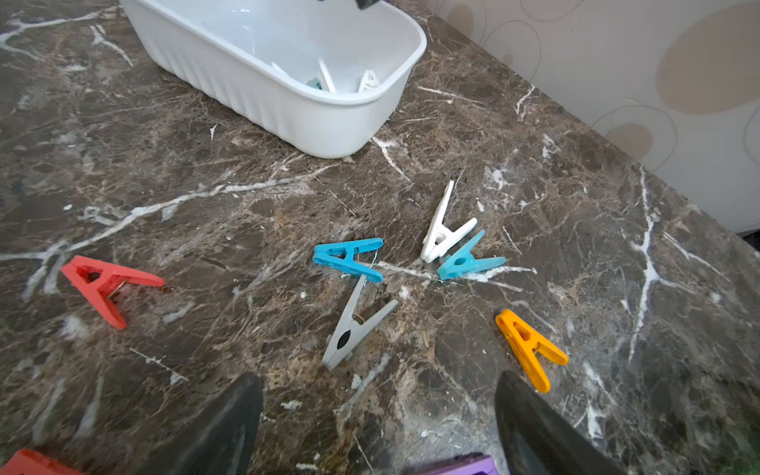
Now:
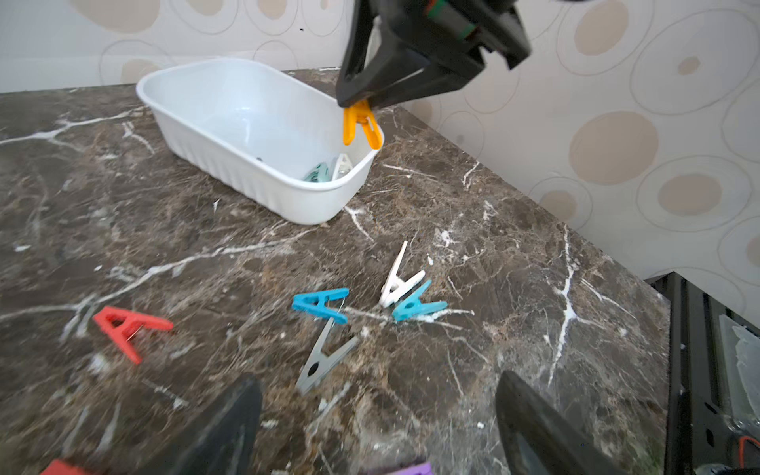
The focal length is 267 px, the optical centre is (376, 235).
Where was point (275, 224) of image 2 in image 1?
[288, 157]
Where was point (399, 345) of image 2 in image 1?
[447, 309]
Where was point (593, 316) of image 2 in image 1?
[679, 278]
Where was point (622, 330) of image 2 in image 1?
[715, 296]
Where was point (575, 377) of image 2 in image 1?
[661, 351]
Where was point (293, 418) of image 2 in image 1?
[321, 399]
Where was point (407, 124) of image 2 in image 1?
[445, 37]
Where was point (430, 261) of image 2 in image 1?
[480, 207]
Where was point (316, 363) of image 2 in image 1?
[347, 332]
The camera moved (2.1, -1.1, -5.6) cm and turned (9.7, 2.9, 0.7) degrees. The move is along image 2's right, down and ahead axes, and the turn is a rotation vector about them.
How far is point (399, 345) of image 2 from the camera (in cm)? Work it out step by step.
In image 1: (447, 309)
Lens distortion: small
Without the rotation = (447, 309) rotated by (-9.7, -2.9, -0.7) degrees = (438, 358)
Disparity in x = 438 - 399 = 39 px
Pixels from centre = 438 - 376 = 62 px
Depth = (focal length * move right - pixels from centre * move ahead) / disparity = (267 * 2.1 - 62 * (-5.6)) / 39 = (560.7 - (-347.2)) / 39 = 907.9 / 39 = 23.3 cm
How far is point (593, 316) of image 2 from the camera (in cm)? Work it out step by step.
In image 1: (679, 278)
Lens distortion: small
Without the rotation = (679, 278) rotated by (-9.7, -2.9, -0.7) degrees = (662, 319)
Disparity in x = 662 - 593 = 69 px
Pixels from centre = 662 - 376 = 286 px
Depth = (focal length * move right - pixels from centre * move ahead) / disparity = (267 * 2.1 - 286 * (-5.6)) / 69 = (560.7 - (-1601.6)) / 69 = 2162.3 / 69 = 31.3 cm
